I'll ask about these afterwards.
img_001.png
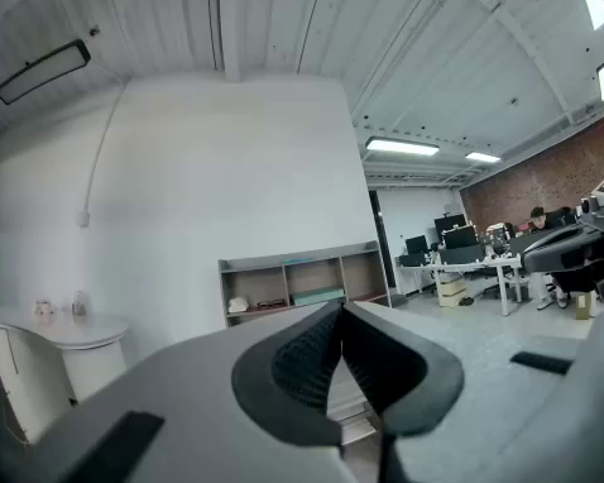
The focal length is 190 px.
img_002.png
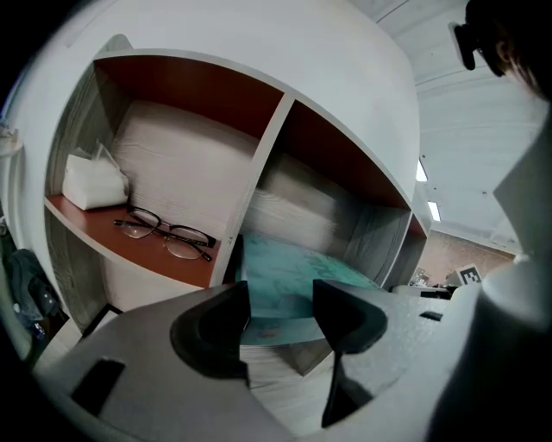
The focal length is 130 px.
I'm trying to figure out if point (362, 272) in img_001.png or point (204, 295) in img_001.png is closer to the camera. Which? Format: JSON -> {"answer": "point (204, 295) in img_001.png"}
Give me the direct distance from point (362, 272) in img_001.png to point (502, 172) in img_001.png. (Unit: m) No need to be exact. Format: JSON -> {"answer_m": 5.5}
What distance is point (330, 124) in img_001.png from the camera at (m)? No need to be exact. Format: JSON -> {"answer_m": 1.3}
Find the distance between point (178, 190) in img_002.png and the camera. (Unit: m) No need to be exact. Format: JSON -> {"answer_m": 0.2}
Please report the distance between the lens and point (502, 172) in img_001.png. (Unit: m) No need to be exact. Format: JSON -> {"answer_m": 3.1}
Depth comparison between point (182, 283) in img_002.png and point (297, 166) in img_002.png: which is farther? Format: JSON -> {"answer": "point (297, 166) in img_002.png"}
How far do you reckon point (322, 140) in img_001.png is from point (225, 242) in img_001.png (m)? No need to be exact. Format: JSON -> {"answer_m": 0.9}
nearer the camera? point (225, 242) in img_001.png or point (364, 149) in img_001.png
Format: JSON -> {"answer": "point (225, 242) in img_001.png"}
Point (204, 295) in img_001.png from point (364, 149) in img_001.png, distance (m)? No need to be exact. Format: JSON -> {"answer_m": 2.8}
